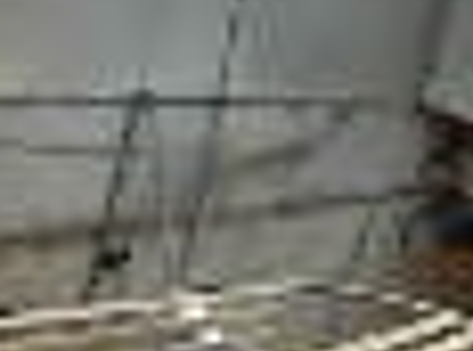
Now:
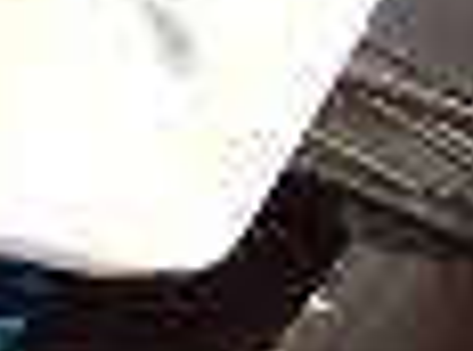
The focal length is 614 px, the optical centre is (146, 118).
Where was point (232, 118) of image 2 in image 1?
out of view
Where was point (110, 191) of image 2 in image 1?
out of view
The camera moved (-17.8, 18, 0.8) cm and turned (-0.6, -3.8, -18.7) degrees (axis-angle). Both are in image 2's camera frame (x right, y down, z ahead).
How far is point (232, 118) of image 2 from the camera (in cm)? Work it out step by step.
Match in image 1: out of view, so can't triangulate
Depth ≈ 15.8 cm
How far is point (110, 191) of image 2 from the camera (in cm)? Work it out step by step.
Match in image 1: out of view, so can't triangulate
Depth ≈ 15.5 cm
